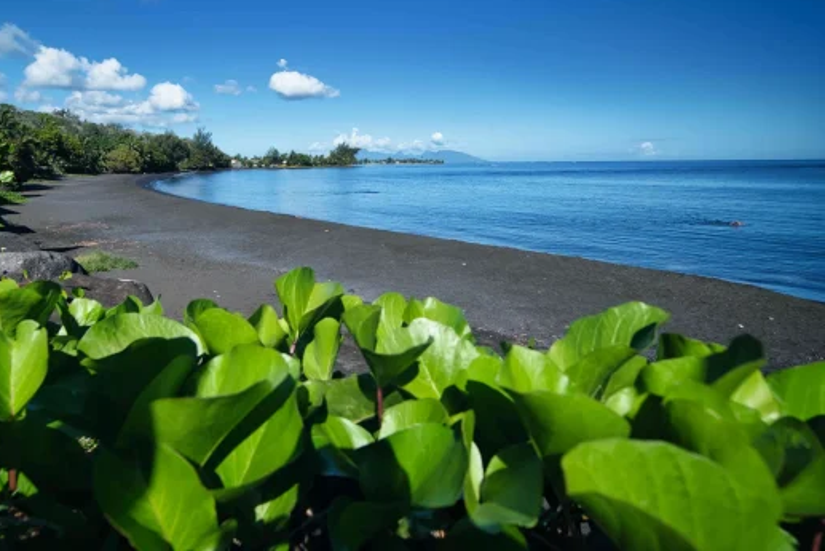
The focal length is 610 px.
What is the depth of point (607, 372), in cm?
44.9
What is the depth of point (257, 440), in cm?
40.1
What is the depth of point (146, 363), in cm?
43.1
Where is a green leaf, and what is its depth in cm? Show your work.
Location: (131, 332)
Edge pixels: (80, 340), (190, 329)
Apparent size = √((190 − 80)² + (340 − 329)²) = 111 px
True size ≈ 8.6 cm
Distance from the camera = focal length × true size ÷ apparent size = 610 × 8.6 ÷ 111 = 47.3 cm
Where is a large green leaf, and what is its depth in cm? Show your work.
Location: (608, 332)
Edge pixels: (549, 353), (667, 313)
Apparent size = √((667 − 549)² + (353 − 313)²) = 125 px
True size ≈ 10.2 cm
Distance from the camera = focal length × true size ÷ apparent size = 610 × 10.2 ÷ 125 = 49.8 cm
